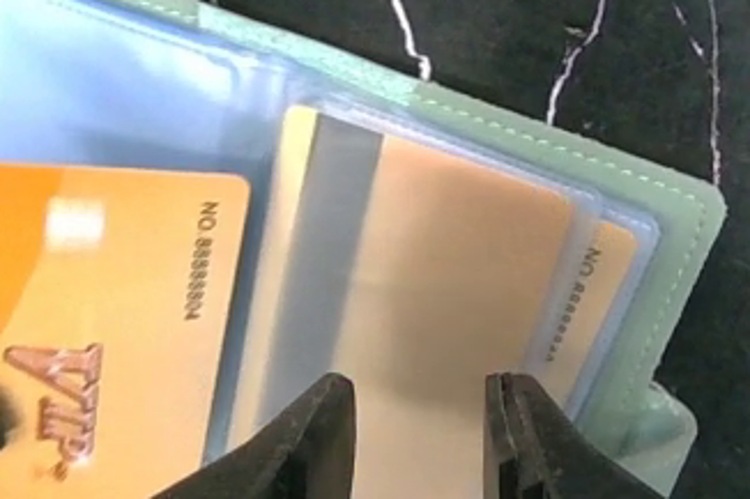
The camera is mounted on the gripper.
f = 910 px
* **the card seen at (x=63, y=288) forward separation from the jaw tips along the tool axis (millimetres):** 15
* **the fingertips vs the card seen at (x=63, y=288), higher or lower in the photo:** lower
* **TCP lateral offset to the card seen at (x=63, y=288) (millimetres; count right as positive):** -60
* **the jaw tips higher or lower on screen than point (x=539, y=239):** lower
